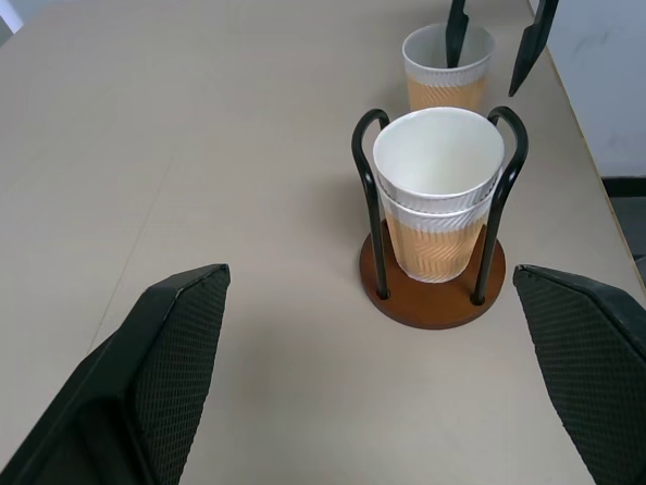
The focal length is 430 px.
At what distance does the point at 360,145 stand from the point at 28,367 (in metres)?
0.308

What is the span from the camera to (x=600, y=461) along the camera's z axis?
7.2 centimetres

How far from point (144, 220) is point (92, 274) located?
2.58 inches

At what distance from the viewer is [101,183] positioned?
443 mm

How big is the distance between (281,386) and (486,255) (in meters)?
0.157

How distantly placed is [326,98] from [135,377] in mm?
436

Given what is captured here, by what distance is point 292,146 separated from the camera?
0.425 meters

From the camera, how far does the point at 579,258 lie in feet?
1.010

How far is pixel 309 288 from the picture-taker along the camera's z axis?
0.327 metres

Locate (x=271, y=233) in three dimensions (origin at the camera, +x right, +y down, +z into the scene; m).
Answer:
(-0.044, -0.008, 0.365)

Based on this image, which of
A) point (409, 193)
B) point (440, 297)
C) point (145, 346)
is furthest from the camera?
point (440, 297)

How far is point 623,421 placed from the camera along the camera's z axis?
0.066 metres

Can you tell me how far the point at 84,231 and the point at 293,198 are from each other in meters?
0.204

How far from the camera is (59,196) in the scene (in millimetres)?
442

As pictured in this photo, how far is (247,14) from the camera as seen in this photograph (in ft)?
1.990

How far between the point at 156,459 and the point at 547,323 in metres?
0.079

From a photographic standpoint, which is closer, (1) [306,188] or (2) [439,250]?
(2) [439,250]

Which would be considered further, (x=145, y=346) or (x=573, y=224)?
(x=573, y=224)

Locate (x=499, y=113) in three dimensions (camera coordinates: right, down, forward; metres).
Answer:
(0.095, -0.070, 0.229)

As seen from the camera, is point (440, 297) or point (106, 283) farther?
point (106, 283)

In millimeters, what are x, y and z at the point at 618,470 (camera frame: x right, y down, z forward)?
(48, 37, 68)

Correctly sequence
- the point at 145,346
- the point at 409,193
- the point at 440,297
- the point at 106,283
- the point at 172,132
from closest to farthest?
the point at 145,346, the point at 409,193, the point at 440,297, the point at 106,283, the point at 172,132

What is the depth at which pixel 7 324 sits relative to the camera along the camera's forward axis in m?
0.359
